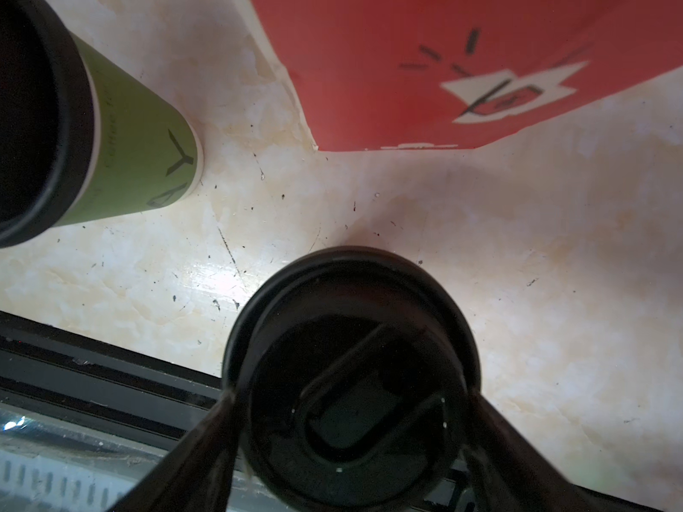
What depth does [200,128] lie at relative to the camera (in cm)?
19.6

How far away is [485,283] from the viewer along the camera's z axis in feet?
0.669

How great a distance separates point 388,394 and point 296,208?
0.143m

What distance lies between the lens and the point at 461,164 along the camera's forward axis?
0.628 feet

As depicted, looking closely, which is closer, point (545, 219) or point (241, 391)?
point (241, 391)

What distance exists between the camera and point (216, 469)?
0.082 m

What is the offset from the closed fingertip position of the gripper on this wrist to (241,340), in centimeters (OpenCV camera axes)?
(-3.6, -2.0, 0.2)

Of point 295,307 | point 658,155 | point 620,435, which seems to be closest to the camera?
point 295,307

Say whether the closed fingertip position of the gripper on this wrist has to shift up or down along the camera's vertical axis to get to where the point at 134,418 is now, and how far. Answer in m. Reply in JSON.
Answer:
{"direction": "down", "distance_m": 0.070}

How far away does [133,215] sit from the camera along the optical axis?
207 millimetres

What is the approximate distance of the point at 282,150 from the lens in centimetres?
19.5

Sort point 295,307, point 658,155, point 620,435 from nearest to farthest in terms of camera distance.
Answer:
point 295,307
point 658,155
point 620,435

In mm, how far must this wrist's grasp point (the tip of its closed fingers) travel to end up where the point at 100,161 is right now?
121

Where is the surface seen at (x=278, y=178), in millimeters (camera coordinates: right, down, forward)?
(-43, -51, 198)

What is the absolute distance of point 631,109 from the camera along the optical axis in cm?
18.1

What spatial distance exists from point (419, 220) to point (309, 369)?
141 millimetres

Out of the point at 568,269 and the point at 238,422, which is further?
the point at 568,269

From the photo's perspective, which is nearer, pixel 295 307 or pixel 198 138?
pixel 295 307

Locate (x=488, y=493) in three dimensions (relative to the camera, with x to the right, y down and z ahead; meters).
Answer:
(0.041, 0.061, 0.081)

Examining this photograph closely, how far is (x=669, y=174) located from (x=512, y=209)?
108mm

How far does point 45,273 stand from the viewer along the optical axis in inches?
8.56

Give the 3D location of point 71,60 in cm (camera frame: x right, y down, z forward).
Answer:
(-8.7, -5.9, 9.3)

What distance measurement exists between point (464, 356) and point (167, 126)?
0.573ft

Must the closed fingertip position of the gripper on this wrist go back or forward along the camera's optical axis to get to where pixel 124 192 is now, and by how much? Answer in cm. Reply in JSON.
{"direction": "forward", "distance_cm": 3.5}

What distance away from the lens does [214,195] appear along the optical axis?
203 mm

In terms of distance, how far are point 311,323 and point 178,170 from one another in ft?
0.440

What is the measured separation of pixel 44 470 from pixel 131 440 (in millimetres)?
73
